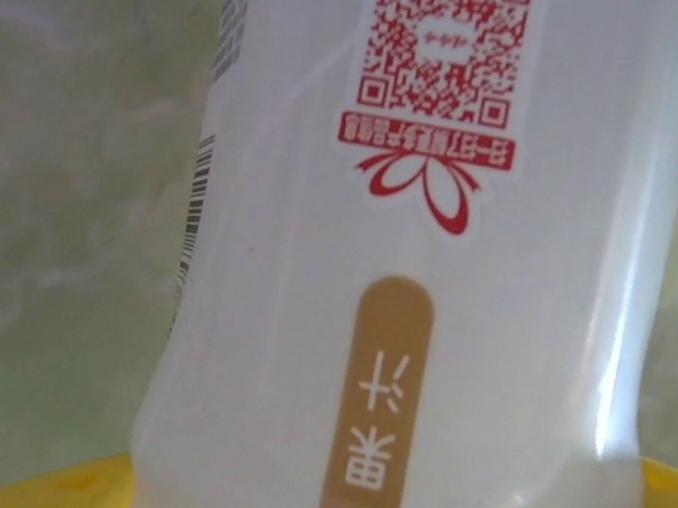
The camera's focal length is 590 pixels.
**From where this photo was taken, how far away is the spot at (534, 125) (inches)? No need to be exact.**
Maybe 3 in.

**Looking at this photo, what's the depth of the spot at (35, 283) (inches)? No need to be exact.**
Depth: 7 in.

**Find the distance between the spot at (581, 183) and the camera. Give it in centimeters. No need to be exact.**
Depth: 7 cm.

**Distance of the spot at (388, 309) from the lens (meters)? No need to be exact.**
That's 0.07 m.

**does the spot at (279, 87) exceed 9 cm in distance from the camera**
No

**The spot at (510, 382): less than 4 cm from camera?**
No

